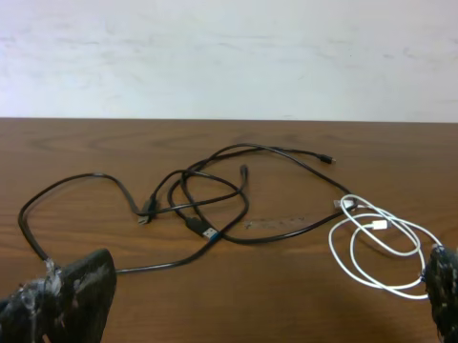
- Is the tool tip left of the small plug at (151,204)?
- No.
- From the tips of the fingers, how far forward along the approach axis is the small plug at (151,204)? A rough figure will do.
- 0.25 m.
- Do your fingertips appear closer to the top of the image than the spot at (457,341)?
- Yes.
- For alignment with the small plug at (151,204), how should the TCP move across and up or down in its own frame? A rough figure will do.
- Left 0.14 m; down 0.12 m.
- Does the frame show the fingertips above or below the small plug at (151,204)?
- Below.
